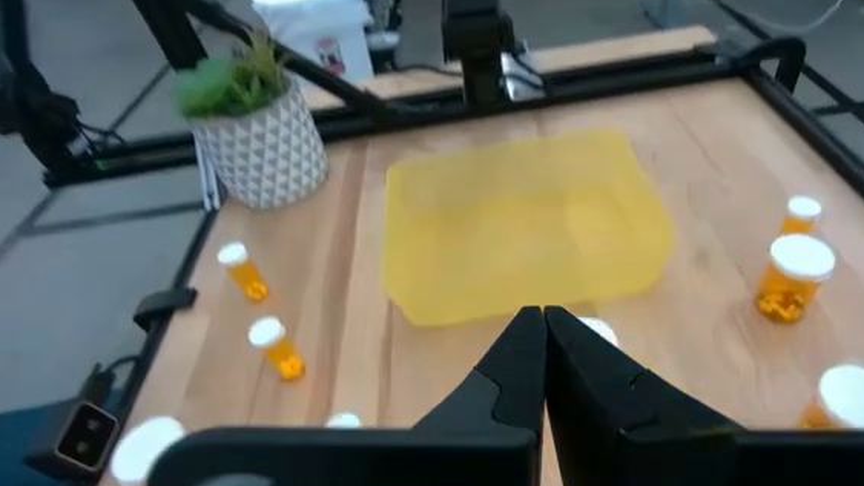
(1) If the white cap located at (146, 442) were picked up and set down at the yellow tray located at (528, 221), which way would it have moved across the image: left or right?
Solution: right
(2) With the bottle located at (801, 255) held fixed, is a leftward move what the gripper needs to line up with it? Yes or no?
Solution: no
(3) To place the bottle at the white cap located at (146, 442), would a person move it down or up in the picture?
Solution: down
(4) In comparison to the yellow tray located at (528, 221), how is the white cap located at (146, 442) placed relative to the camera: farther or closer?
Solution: closer
